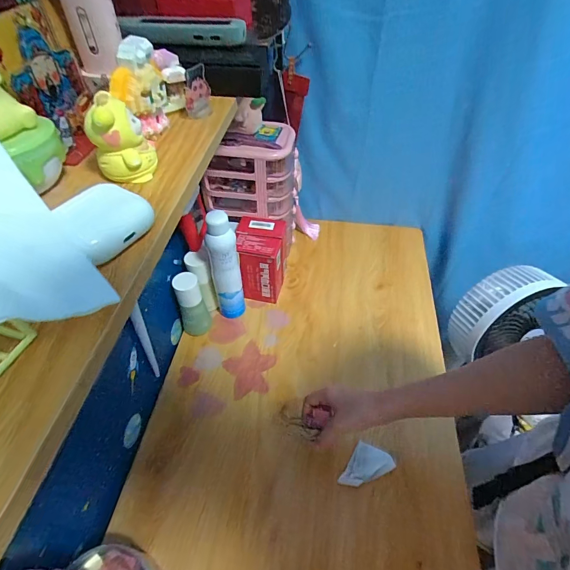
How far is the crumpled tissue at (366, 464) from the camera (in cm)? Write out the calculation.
Edges: (376, 446), (354, 487)
Real span ≈ 7.0 cm
Span in the image = √((376 - 354)² + (487 - 446)²) = 47 px
Focal length ≈ 350 px
Distance = focal length × real span / span in the image = 350 × 7.0 / 47 = 52.1 cm
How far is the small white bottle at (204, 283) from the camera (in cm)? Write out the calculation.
Edges: (190, 251), (216, 310)
Real span ≈ 12.7 cm
Span in the image = √((216 - 190)² + (310 - 251)²) = 64 px
Distance = focal length × real span / span in the image = 350 × 12.7 / 64 = 69.5 cm
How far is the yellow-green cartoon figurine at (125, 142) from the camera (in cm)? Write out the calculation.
Edges: (94, 94), (145, 183)
Real span ≈ 6.7 cm
Span in the image = √((145 - 94)² + (183 - 94)²) = 103 px
Distance = focal length × real span / span in the image = 350 × 6.7 / 103 = 22.8 cm
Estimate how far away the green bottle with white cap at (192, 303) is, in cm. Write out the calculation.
Edges: (183, 271), (200, 335)
Real span ≈ 12.4 cm
Span in the image = √((200 - 183)² + (335 - 271)²) = 66 px
Distance = focal length × real span / span in the image = 350 × 12.4 / 66 = 65.8 cm
